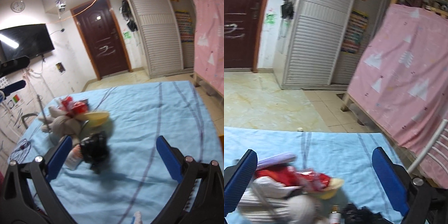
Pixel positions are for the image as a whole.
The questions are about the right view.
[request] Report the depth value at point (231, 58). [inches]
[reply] 73.6 inches
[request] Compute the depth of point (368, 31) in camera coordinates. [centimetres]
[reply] 221.5 centimetres
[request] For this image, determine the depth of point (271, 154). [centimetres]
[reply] 28.8 centimetres
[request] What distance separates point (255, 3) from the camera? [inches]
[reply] 62.2 inches
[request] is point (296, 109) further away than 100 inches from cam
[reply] no
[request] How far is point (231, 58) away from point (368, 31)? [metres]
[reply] 2.239 metres
